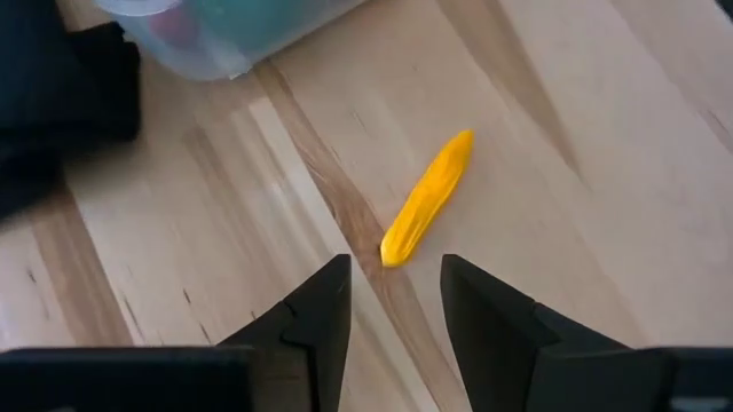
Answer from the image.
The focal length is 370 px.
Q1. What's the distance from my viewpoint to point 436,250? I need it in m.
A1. 0.155m

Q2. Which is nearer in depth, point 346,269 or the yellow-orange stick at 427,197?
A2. point 346,269

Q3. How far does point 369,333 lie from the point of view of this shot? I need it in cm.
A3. 14.5cm

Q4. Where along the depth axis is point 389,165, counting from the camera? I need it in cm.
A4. 16.1cm

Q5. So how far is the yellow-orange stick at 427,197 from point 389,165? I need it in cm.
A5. 2.5cm

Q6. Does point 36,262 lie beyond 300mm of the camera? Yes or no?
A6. no

